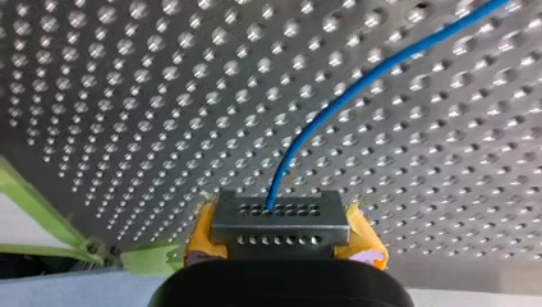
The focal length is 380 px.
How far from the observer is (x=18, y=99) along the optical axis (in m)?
0.276

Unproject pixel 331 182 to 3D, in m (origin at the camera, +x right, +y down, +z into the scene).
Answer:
(0.043, 0.013, 0.278)

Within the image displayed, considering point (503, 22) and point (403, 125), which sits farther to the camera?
point (403, 125)

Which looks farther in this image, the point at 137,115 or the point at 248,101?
the point at 137,115

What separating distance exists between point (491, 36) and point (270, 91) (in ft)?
0.379

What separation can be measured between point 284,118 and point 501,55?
0.392 ft

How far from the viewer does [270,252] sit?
11.6 centimetres

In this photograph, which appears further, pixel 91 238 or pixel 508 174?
pixel 91 238

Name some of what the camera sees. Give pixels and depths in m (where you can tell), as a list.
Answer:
- perforated table (128,96): 0.253 m
- blue cable (363,83)

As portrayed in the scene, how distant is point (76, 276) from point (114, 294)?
51mm

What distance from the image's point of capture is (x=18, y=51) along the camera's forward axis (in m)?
0.242

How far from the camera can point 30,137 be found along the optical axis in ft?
1.003

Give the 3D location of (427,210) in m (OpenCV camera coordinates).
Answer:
(0.113, 0.034, 0.282)

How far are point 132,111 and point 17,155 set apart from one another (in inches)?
5.51

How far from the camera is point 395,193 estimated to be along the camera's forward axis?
0.901 ft

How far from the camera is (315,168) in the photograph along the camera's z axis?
10.66 inches

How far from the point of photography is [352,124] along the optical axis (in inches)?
9.27

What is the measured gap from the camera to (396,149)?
24.3 centimetres
